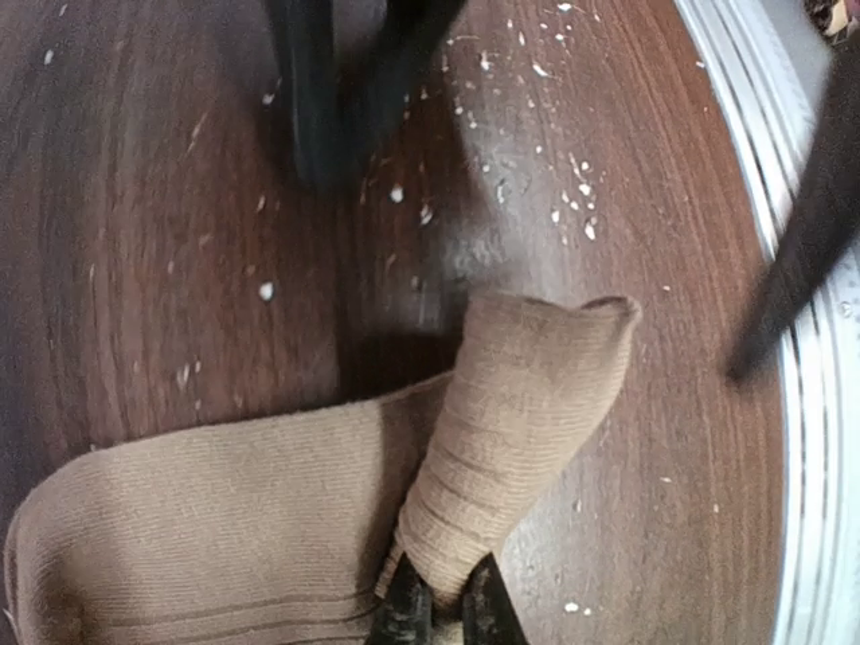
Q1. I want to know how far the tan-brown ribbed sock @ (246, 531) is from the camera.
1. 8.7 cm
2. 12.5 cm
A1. 1

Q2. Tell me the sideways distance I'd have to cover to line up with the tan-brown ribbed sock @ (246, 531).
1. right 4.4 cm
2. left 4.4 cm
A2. 2

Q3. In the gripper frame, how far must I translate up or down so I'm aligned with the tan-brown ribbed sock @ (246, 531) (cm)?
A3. Up 1.1 cm.

